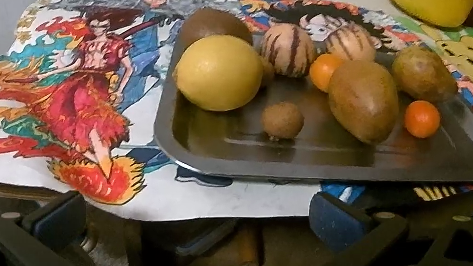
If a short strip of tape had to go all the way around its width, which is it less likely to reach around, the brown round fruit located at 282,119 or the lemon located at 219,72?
The lemon
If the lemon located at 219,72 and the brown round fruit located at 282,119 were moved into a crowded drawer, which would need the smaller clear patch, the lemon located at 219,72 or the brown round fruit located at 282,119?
The brown round fruit
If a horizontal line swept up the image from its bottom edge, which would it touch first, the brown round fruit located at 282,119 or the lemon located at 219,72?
The brown round fruit
